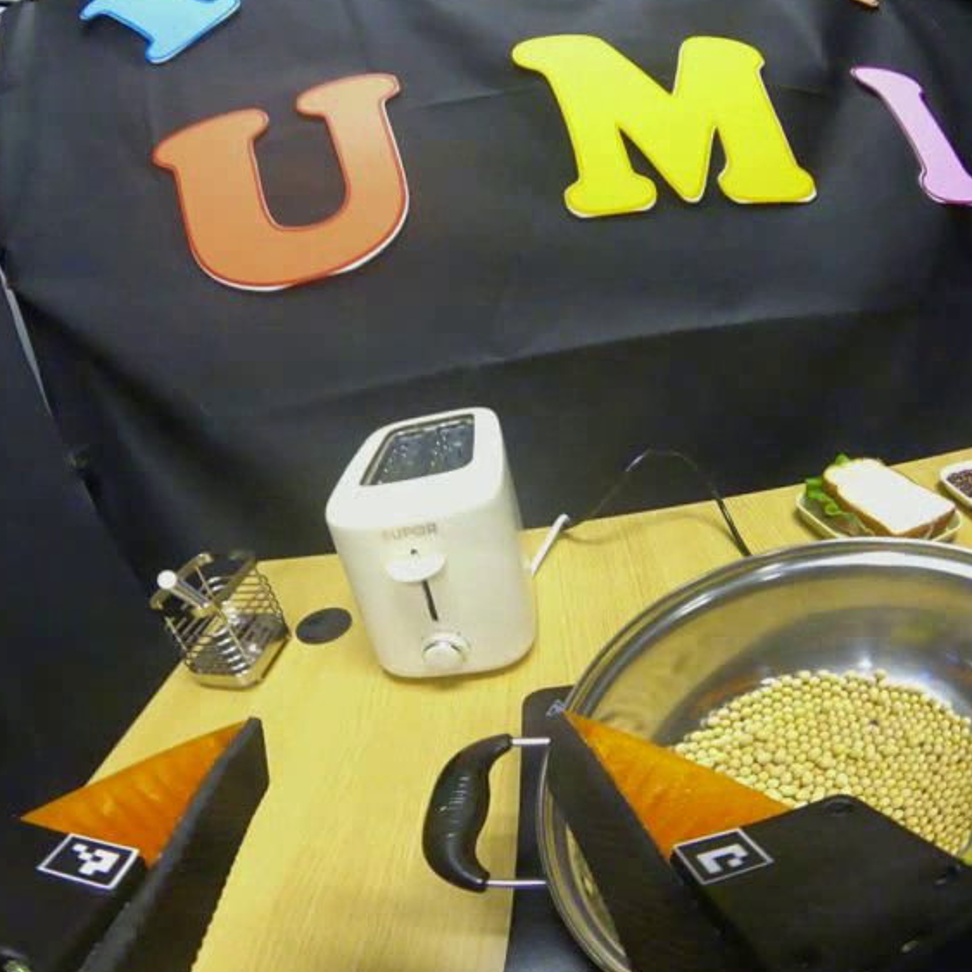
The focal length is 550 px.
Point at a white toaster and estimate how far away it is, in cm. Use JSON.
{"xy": [430, 546], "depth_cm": 33.1}
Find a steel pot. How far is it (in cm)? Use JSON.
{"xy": [871, 625], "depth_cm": 21.9}
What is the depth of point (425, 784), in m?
0.29
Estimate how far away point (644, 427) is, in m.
0.60
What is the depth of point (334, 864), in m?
0.24
